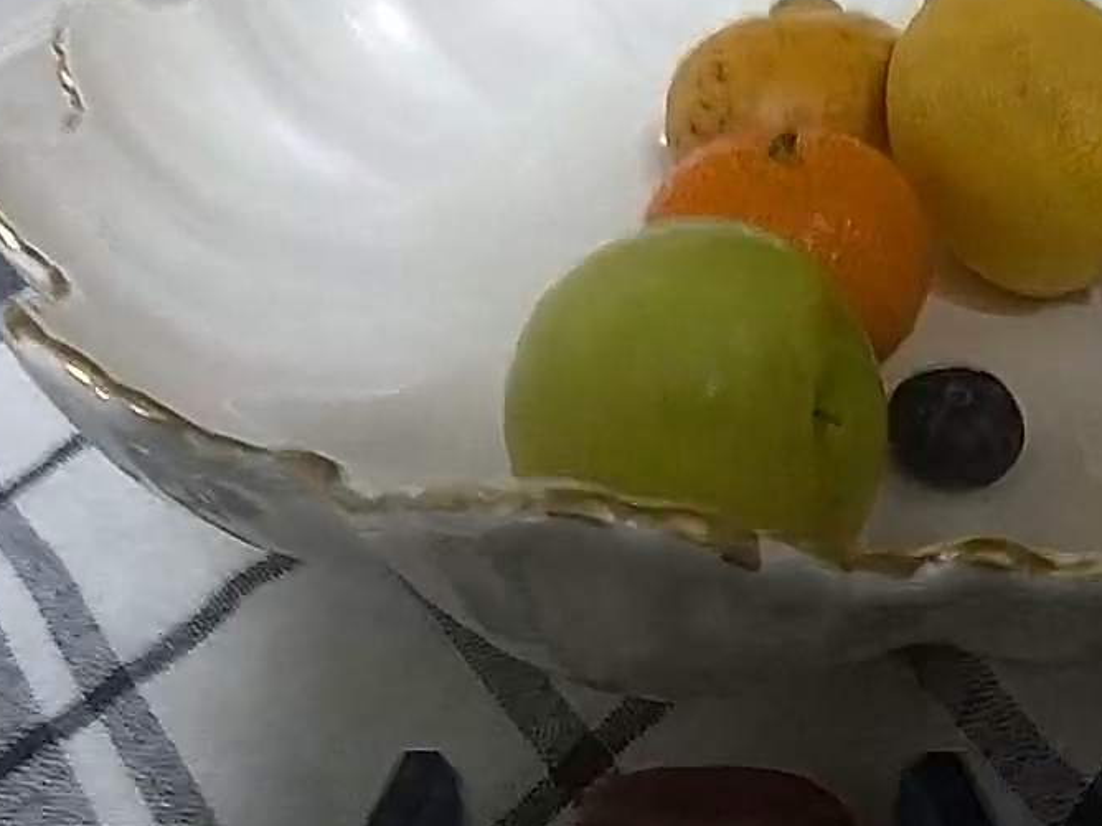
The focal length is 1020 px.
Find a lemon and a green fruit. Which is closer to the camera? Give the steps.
Lemon: at (1041, 142), depth ≈ 15.1 cm
Green fruit: at (693, 366), depth ≈ 10.8 cm
Comparison: 10.8 < 15.1
Closer: green fruit
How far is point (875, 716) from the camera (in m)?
0.139
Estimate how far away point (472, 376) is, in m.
0.174
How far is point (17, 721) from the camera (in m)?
0.138
